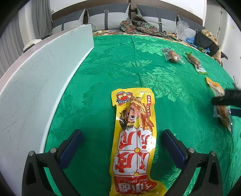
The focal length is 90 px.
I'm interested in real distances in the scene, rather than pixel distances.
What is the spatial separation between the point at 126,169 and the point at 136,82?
5.42 inches

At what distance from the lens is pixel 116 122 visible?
114 mm

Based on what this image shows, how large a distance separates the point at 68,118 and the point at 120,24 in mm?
1155

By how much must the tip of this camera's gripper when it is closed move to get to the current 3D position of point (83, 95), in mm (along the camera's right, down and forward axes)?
(-65, -49, 19)

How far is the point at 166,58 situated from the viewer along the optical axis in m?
0.231

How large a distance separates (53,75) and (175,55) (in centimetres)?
30.1

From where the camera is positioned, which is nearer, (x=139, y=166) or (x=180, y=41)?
(x=139, y=166)

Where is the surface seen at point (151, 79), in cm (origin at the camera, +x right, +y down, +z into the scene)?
(5.8, -4.6, 17.1)

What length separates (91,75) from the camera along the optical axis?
18.1cm

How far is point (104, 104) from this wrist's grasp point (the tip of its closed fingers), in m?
0.042

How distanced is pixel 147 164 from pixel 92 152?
6.4 cm

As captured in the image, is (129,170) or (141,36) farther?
(141,36)

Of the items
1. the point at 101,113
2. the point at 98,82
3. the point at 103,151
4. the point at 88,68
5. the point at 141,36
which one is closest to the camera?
the point at 103,151

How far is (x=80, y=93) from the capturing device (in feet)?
0.496

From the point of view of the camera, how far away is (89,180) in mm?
75

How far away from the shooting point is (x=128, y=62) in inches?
8.27

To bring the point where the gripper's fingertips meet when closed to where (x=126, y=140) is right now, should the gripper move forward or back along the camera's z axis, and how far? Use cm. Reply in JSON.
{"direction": "back", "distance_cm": 4.1}

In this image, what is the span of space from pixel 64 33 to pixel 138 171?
0.244 m

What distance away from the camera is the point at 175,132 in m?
0.108

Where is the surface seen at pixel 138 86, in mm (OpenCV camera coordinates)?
(29, -30, 160)

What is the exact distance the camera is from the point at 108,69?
0.193 m

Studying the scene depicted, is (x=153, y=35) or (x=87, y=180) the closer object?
(x=87, y=180)

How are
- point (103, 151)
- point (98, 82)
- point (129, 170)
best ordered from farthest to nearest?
1. point (98, 82)
2. point (103, 151)
3. point (129, 170)

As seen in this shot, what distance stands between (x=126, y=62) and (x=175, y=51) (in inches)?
10.11

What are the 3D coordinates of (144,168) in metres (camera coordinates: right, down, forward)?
(0.022, 0.063, 0.072)

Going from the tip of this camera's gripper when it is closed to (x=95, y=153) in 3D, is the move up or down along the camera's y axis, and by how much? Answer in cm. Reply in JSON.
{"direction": "down", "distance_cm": 2.4}

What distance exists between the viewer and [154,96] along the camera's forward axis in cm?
14.5
